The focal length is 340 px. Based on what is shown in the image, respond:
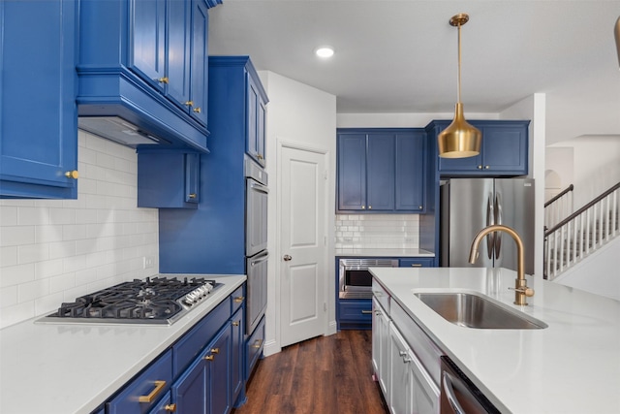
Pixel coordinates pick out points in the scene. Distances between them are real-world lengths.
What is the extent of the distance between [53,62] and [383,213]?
3.83 metres

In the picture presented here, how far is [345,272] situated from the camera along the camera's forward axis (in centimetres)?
401

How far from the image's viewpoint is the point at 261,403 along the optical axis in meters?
2.42

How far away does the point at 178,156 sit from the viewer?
87.3 inches

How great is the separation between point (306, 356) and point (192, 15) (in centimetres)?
291

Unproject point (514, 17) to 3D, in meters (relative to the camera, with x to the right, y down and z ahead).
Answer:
(1.47, -1.36, 2.44)

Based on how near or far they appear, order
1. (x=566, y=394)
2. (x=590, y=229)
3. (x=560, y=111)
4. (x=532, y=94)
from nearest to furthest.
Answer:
(x=566, y=394) < (x=532, y=94) < (x=560, y=111) < (x=590, y=229)

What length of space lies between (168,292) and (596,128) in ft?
23.2

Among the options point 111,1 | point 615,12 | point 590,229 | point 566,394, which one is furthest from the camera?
point 590,229

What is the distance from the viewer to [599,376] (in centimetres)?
88

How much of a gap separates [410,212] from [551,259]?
121 inches

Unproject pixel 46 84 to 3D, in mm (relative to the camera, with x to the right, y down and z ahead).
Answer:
(-836, -387, 1073)

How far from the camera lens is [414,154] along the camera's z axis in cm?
432

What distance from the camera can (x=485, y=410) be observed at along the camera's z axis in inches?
34.2

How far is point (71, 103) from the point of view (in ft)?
3.85

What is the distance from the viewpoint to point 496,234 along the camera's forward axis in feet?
12.2

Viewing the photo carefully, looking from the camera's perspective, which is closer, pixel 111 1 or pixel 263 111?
pixel 111 1

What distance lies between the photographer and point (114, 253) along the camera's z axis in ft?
6.46

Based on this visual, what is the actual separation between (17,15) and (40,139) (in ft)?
1.15

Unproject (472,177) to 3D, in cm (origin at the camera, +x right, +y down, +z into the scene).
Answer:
(201, -36, 419)

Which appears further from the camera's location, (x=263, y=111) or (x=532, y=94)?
(x=532, y=94)

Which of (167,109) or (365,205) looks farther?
(365,205)

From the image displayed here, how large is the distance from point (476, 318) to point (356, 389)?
1.24m
